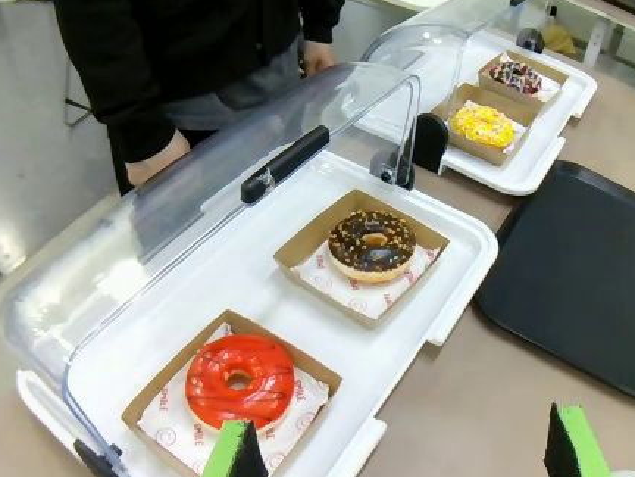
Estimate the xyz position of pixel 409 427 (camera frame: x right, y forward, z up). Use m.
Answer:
(0.079, 0.445, -0.167)

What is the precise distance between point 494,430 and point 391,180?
0.306 m

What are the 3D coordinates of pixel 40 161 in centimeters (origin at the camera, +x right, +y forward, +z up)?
(-118.0, 204.5, 33.3)

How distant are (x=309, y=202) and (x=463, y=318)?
22.8cm

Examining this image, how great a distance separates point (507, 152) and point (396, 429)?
441mm

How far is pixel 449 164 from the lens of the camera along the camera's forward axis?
26.71 inches

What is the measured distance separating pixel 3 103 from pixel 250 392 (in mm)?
2629

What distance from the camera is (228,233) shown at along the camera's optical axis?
0.597 meters

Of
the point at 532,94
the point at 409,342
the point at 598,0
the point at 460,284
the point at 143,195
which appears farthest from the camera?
the point at 598,0

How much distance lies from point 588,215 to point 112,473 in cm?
63.8

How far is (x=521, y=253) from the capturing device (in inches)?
23.50

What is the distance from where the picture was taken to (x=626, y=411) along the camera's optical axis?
0.451 meters

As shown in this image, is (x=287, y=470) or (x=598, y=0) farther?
(x=598, y=0)

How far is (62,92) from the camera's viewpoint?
244.0cm

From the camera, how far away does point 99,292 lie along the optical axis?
31.2 cm

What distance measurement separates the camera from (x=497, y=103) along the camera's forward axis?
79.4cm

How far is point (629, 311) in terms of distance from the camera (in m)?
0.542

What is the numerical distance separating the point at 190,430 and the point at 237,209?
0.207 m

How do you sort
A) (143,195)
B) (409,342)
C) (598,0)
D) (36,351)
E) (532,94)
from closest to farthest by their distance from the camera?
1. (36,351)
2. (143,195)
3. (409,342)
4. (532,94)
5. (598,0)

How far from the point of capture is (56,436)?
15.76 inches

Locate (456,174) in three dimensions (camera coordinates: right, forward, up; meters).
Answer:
(0.186, 0.697, 0.087)

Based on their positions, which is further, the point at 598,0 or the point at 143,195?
the point at 598,0
